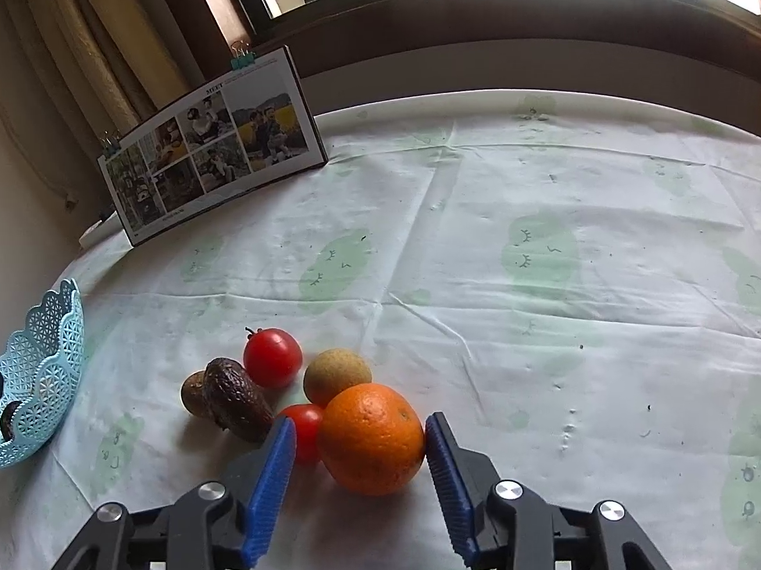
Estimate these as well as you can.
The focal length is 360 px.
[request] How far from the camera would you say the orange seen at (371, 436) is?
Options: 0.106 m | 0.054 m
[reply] 0.106 m
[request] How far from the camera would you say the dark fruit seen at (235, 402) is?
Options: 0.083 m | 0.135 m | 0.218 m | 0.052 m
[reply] 0.135 m
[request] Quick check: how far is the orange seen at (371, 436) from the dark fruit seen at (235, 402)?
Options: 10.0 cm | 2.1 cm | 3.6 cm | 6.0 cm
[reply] 6.0 cm
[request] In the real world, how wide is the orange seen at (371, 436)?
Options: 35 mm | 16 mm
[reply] 35 mm
